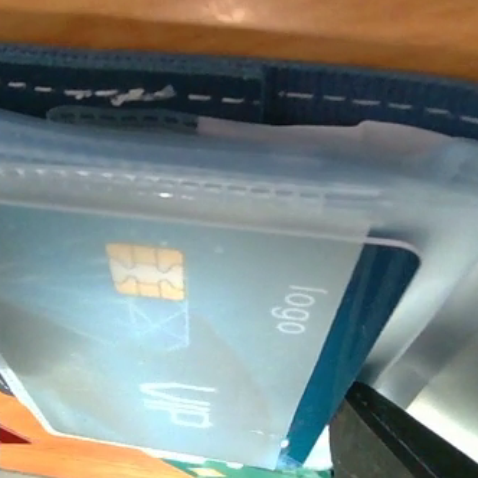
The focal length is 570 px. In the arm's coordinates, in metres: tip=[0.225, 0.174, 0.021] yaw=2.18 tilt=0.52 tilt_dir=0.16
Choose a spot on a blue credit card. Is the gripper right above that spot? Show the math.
Blue credit card: at (173, 337)
Going straight down, the gripper lands at: (164, 402)
Gap right in the image ≈ 0.001 m
Gap up in the image ≈ 0.025 m
Image right, in the arm's axes = (cos(yaw), sin(yaw)) = (cos(2.18), sin(2.18)) = (-0.572, 0.820)
Image up, in the arm's axes = (-sin(yaw), cos(yaw)) = (-0.820, -0.572)
Move = gap right × image right + gap up × image up = 0.001 × (-0.572, 0.820) + 0.025 × (-0.820, -0.572) = (-0.021, -0.013) m
Target = tip + move = (0.225, 0.174) + (-0.021, -0.013) = (0.204, 0.161) m
Length of the move = √((-0.021)² + (-0.013)²) = 0.025 m
Lined up (within 0.02 m)? 0.025 ≥ 0.02, so no
